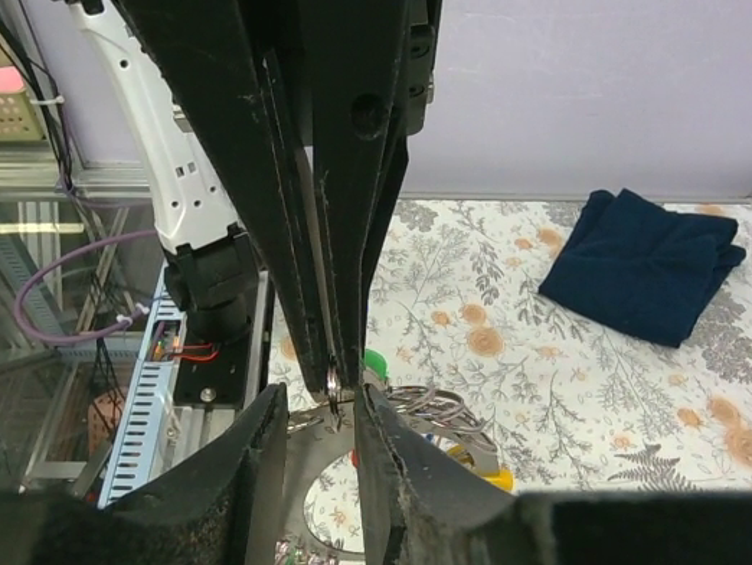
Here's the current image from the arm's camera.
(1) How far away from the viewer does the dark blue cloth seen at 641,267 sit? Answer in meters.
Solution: 0.638
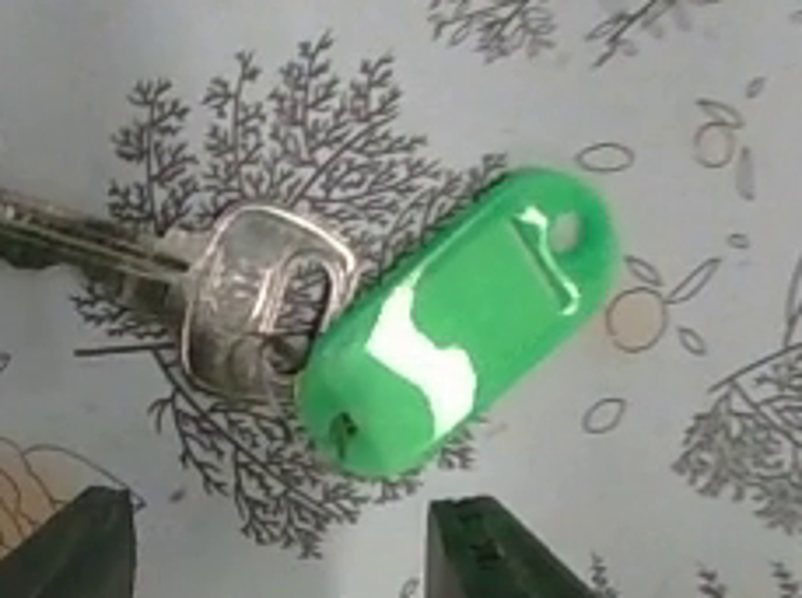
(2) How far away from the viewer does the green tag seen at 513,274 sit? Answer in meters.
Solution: 0.176
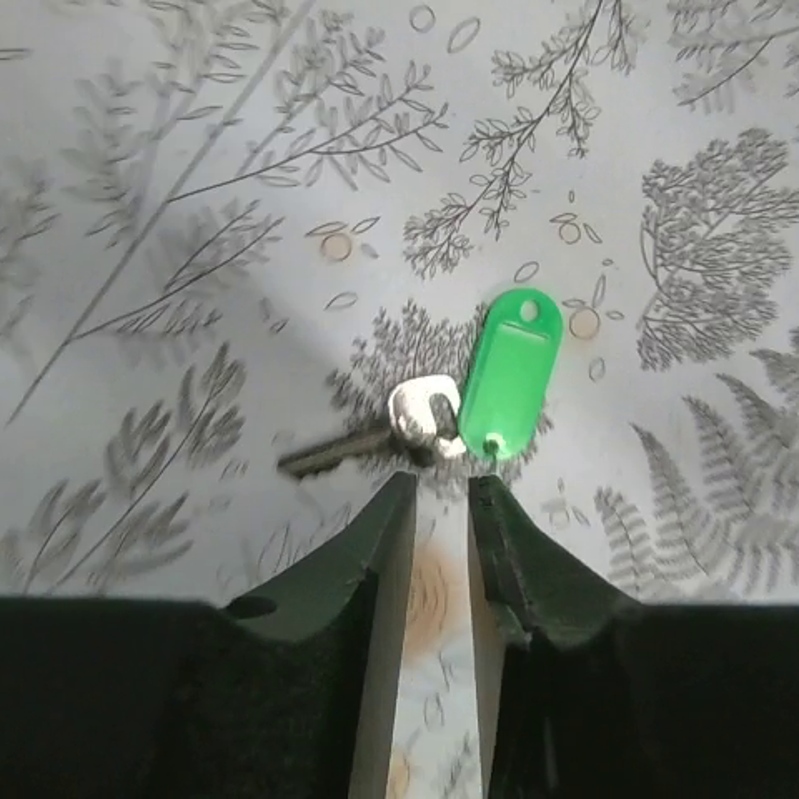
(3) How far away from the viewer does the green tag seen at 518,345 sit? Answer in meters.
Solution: 0.180
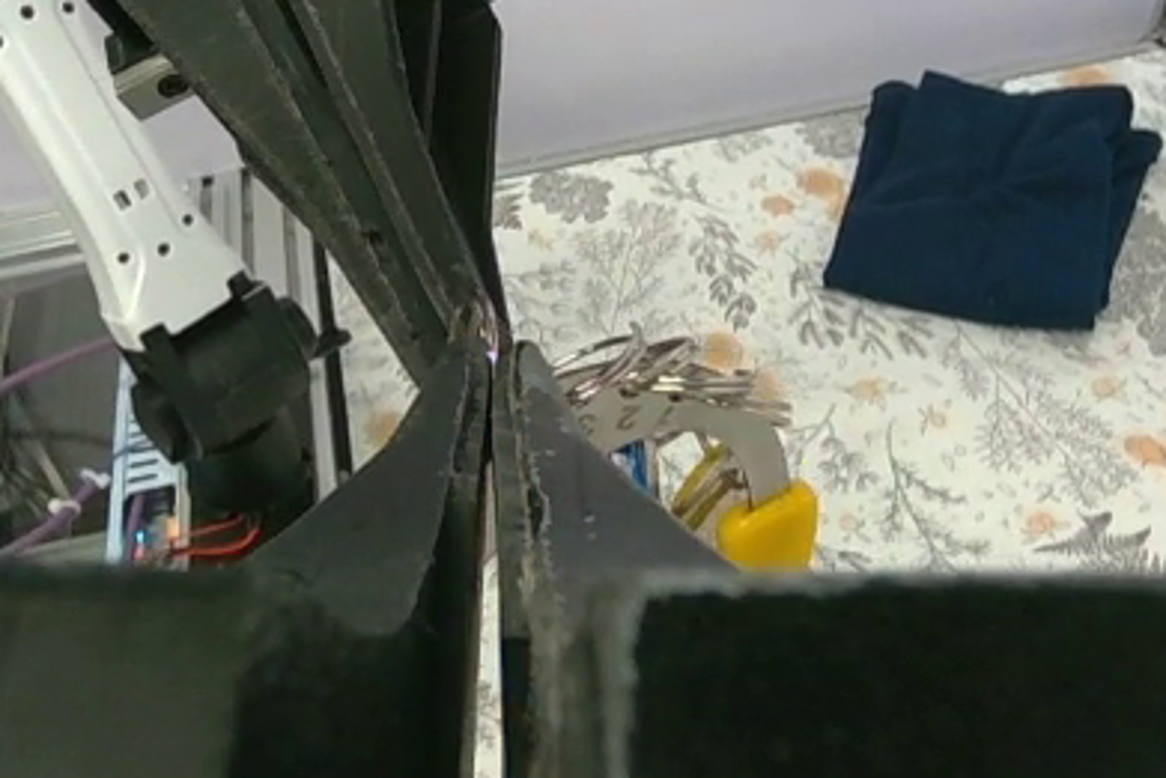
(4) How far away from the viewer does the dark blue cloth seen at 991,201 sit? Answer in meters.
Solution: 0.731
